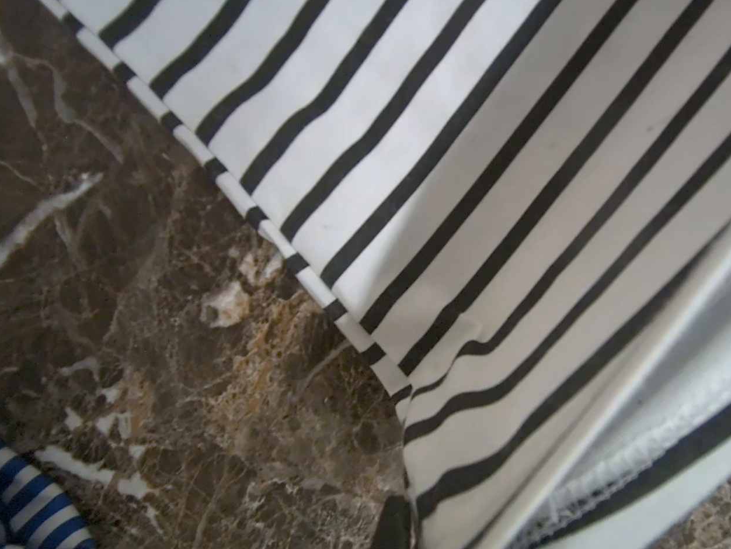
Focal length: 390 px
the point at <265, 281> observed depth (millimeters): 138
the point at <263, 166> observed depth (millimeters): 135
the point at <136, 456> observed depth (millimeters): 146
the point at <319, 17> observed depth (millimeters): 128
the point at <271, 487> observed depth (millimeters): 142
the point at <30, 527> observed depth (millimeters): 143
